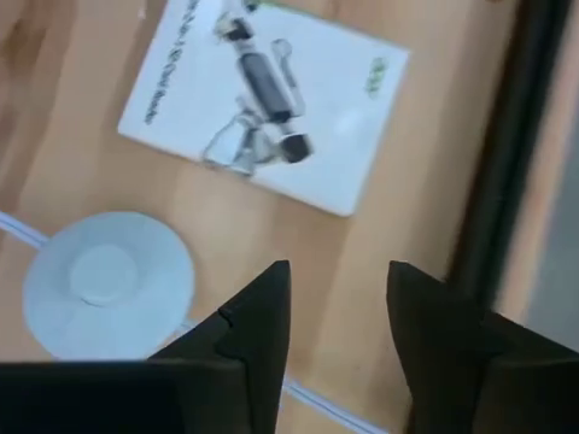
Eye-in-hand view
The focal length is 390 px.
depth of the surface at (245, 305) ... 7.7 cm
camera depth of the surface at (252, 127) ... 18.2 cm
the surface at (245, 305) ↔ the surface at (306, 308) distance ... 12.0 cm
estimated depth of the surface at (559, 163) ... 19.1 cm
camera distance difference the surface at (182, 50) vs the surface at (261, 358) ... 11.8 cm
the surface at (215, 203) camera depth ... 19.7 cm
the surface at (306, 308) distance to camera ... 19.3 cm
